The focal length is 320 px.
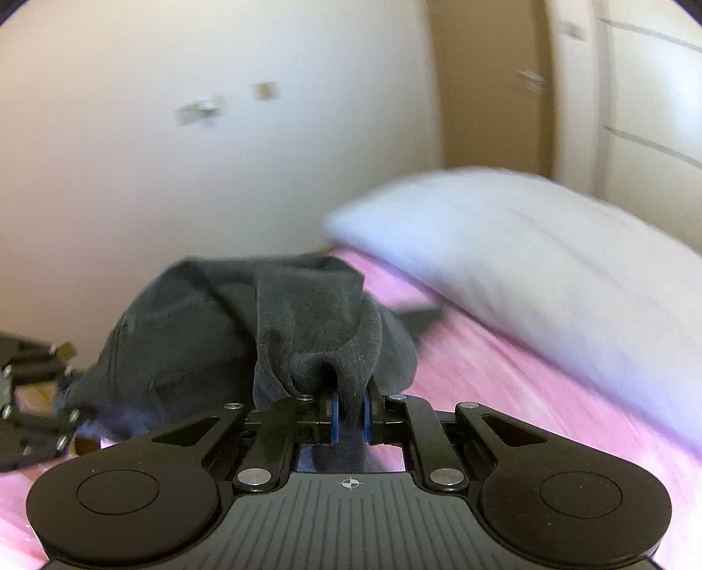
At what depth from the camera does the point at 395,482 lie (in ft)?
0.176

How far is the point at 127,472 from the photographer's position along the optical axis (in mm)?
47

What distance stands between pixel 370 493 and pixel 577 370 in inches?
16.24

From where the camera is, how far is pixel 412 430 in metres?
0.073

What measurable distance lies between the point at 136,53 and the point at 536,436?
1167 millimetres

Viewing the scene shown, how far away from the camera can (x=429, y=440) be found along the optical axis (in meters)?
0.068

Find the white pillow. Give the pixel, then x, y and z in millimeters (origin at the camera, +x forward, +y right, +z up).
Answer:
(549, 263), at (372, 267, 46)

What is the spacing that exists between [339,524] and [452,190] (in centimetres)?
55.5

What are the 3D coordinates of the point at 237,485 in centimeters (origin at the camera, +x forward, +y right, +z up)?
(5.2, -2.0, -3.5)

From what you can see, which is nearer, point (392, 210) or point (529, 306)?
point (529, 306)

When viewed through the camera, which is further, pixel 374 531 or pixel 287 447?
pixel 287 447

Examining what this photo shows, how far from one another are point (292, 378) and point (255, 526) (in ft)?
0.208

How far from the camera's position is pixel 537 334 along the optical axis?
36.8cm

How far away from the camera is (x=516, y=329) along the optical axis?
39.3 centimetres

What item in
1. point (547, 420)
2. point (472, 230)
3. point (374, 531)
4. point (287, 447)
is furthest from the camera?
point (472, 230)

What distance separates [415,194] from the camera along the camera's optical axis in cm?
55.7

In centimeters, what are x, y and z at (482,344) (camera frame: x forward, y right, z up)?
(43.2, 19.2, -6.6)

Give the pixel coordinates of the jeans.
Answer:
(307, 316)

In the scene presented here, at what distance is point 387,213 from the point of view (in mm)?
556
